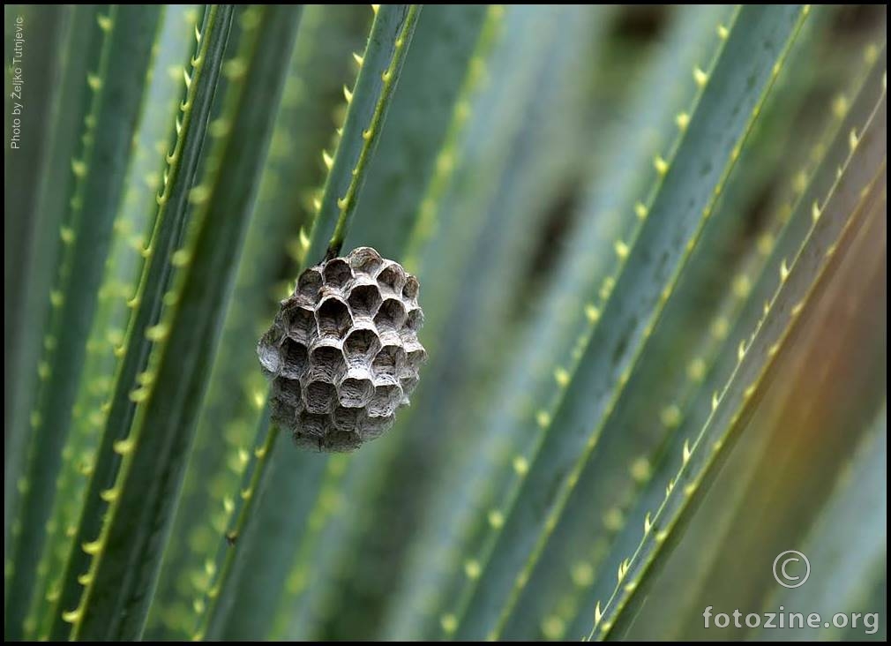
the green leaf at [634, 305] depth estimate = 10.5 inches
